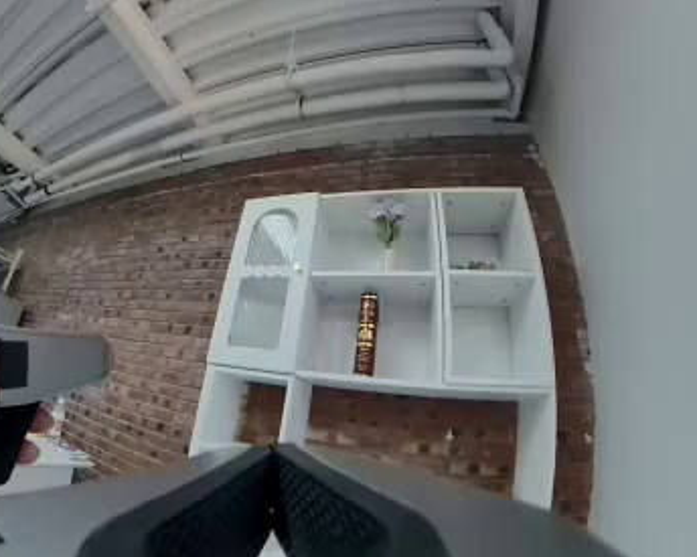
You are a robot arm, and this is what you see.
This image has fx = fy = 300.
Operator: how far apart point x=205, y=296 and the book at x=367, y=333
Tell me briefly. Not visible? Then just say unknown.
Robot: Roughly 0.87 m.
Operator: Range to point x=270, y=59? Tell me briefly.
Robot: Maybe 1.54 m.
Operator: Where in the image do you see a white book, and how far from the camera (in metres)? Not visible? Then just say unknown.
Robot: unknown
